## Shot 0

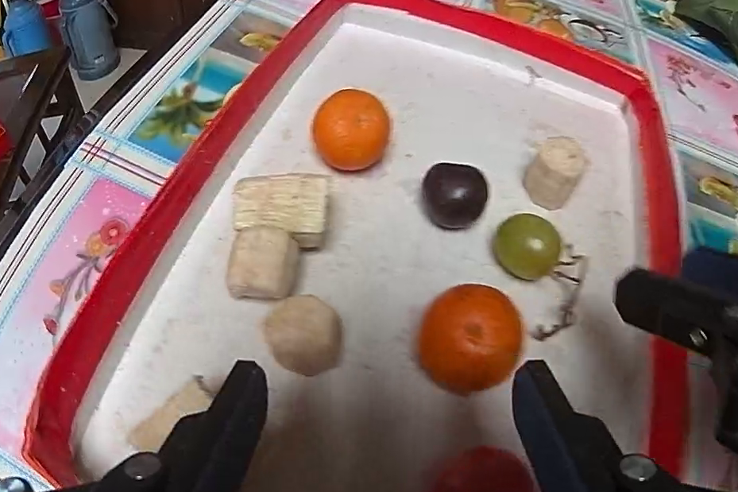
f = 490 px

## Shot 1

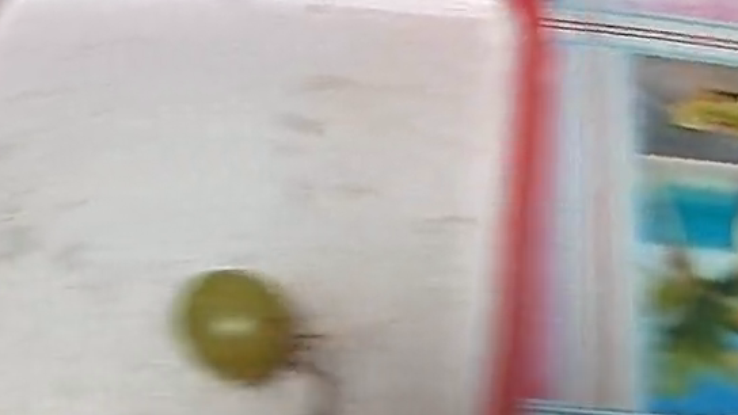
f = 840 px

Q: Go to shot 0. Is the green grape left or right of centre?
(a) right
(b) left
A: (a) right
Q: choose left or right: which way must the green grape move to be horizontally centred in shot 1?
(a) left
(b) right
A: (b) right
